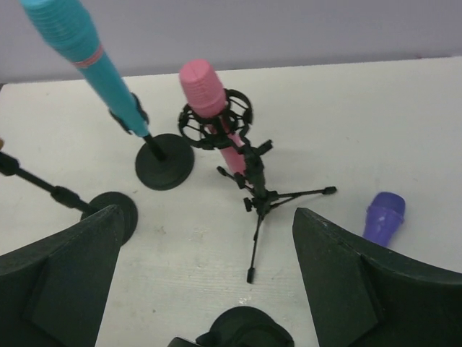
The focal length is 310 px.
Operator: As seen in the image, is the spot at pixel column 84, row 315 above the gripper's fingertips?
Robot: no
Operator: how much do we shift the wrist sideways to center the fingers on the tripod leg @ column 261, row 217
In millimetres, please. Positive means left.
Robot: -76
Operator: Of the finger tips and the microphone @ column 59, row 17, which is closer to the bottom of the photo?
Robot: the finger tips
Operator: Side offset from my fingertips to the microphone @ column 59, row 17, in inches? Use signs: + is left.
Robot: +4.6
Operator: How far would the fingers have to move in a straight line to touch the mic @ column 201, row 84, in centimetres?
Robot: 21.9
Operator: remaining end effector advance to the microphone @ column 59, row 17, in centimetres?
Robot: 16.5
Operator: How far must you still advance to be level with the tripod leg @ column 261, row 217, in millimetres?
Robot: 171
